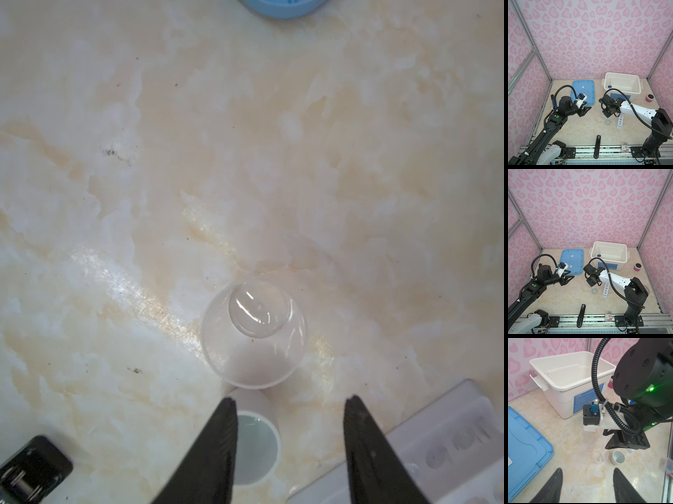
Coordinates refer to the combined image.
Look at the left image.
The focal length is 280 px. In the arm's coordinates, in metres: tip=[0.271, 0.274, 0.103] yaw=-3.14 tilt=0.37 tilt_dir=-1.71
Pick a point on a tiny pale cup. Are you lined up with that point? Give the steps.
Tiny pale cup: pixel (256, 449)
Going straight down, the gripper lands at: (277, 318)
Gap right in the picture: about -0.013 m
Gap up in the picture: about -0.068 m
Picture right, in the arm's axes = (cos(yaw), sin(yaw)) = (cos(-3.14), sin(-3.14)) = (-1.000, -0.002)
Picture up, in the arm's axes = (-sin(yaw), cos(yaw)) = (0.002, -1.000)
Move = gap right * picture right + gap up * picture up = -0.013 * (-1.000, -0.002) + (-0.068) * (0.002, -1.000) = (0.013, 0.068) m
Goal = tip + move = (0.271, 0.274) + (0.013, 0.068) = (0.284, 0.342) m
Length of the move = sqrt(0.013^2 + 0.068^2) = 0.069 m
Lined up (within 0.02 m)? 0.069 >= 0.02, so no
